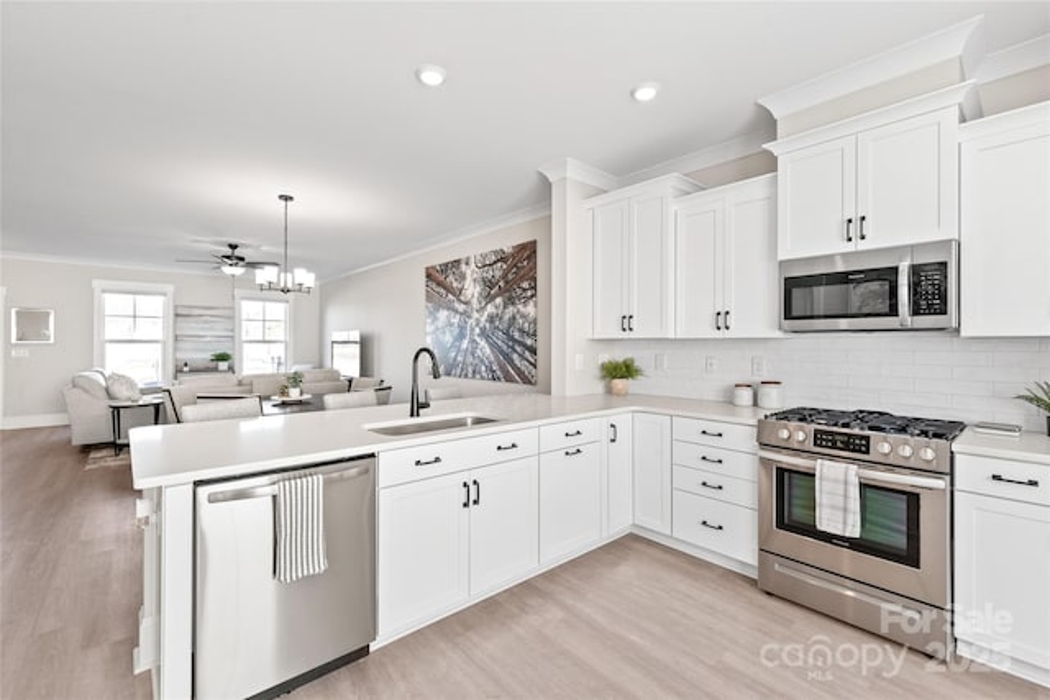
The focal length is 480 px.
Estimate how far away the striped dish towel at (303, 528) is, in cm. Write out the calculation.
Edges: (296, 476), (301, 580)
Actual size: about 36.9 cm
Apparent size = sqrt((301 - 296)^2 + (580 - 476)^2) = 104 px
Depth = focal length * actual size / apparent size = 480 * 36.9 / 104 = 170.3 cm
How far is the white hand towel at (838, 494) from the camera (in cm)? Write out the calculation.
Edges: (839, 461), (838, 536)
Actual size: about 33.5 cm
Apparent size = sqrt((839 - 838)^2 + (536 - 461)^2) = 75 px
Depth = focal length * actual size / apparent size = 480 * 33.5 / 75 = 214.4 cm
